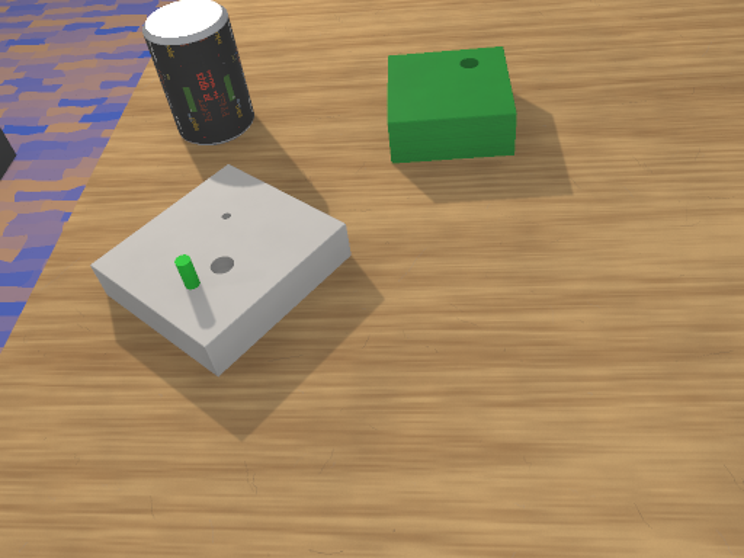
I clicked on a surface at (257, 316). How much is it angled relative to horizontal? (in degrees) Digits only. 90
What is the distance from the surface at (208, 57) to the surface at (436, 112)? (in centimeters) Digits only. 20
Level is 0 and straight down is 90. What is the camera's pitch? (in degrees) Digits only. 47
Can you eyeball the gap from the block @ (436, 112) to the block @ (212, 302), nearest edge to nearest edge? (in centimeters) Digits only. 10
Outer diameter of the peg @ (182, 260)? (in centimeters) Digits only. 1
